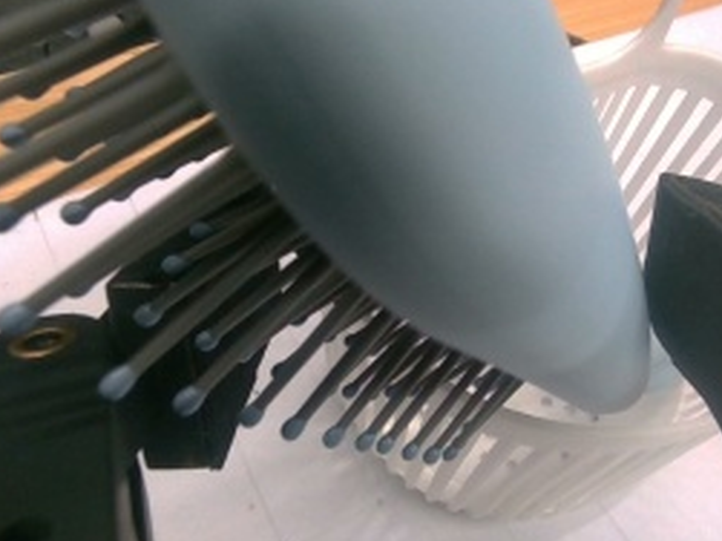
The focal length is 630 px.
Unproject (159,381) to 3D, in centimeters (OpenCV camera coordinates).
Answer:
(-2.4, 1.3, 7.9)

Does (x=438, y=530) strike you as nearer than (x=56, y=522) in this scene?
No

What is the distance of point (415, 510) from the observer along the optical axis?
0.619ft

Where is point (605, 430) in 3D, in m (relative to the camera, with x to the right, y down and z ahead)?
(0.046, 0.030, 0.114)

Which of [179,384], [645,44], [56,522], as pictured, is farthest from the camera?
[645,44]

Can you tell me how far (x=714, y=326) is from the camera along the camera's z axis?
8.6 cm

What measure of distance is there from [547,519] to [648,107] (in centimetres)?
13.0

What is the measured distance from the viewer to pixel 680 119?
18.0cm

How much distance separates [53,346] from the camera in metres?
0.075

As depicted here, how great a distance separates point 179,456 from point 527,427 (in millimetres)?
62

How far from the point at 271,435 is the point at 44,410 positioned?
139mm

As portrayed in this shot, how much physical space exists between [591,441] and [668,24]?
0.368 ft

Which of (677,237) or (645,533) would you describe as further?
(645,533)

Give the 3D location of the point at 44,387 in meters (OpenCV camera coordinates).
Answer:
(-0.033, 0.012, 0.069)

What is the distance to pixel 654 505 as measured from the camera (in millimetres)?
192

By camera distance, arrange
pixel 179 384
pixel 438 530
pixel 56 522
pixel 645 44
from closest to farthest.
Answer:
1. pixel 56 522
2. pixel 179 384
3. pixel 645 44
4. pixel 438 530

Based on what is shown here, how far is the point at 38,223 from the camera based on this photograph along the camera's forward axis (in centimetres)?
23.8

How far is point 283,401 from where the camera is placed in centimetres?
20.5

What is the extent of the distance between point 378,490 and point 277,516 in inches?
1.19

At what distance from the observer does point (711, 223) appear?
86 mm

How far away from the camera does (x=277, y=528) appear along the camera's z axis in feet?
0.605

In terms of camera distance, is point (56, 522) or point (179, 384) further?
point (179, 384)
